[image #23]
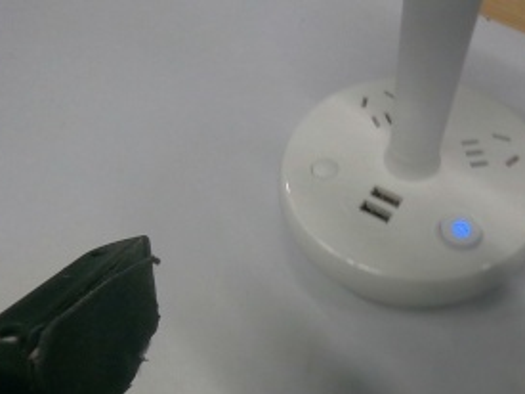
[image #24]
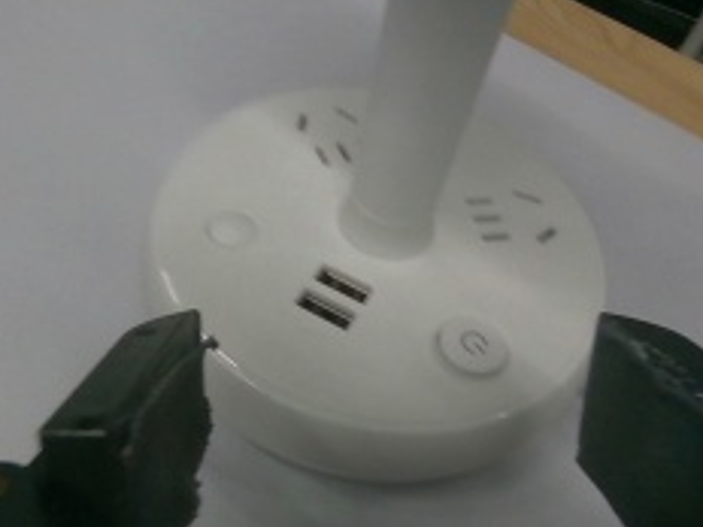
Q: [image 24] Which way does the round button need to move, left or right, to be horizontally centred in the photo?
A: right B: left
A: B
